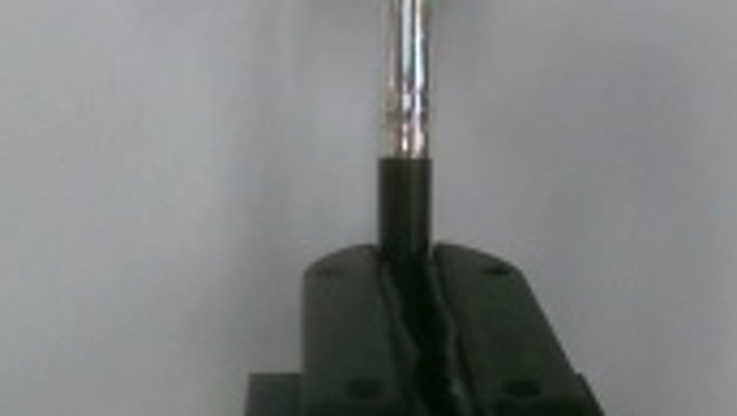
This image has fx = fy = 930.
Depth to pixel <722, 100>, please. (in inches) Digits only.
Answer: 5.4
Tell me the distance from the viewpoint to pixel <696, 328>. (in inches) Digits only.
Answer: 5.1
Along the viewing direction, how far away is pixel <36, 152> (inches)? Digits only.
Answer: 4.6
